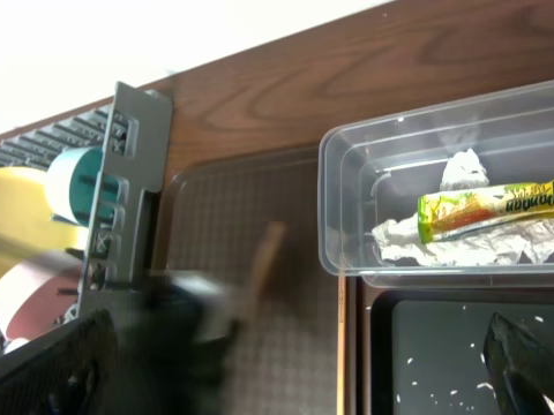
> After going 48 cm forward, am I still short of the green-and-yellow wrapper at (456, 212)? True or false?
False
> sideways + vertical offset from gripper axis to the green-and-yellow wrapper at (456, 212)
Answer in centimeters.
14.1 right; 7.2 down
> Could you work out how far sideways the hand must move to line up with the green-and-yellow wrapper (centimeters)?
14.1 right
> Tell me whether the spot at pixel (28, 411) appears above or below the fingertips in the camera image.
Below
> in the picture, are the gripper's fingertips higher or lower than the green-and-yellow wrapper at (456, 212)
Lower
